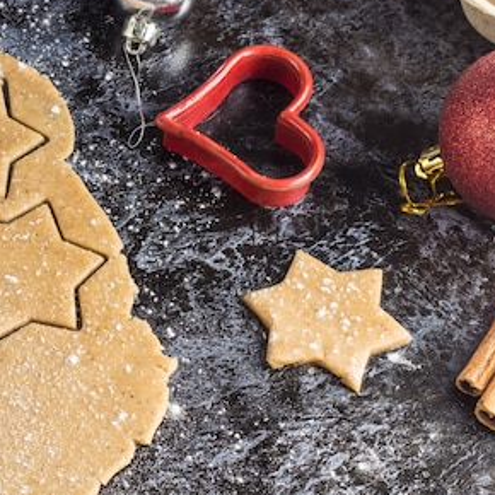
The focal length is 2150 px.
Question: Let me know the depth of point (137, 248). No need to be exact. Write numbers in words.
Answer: seventy-three centimetres

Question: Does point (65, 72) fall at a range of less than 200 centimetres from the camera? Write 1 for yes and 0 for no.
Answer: 1

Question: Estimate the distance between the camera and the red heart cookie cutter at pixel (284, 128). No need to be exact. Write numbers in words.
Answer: seventy-five centimetres

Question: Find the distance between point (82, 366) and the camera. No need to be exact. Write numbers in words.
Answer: seventy centimetres

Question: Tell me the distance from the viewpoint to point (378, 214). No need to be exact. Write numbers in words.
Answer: seventy-five centimetres

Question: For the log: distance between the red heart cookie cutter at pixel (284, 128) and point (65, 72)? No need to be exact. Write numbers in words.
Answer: eight centimetres

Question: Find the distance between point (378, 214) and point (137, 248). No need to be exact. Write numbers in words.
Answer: nine centimetres

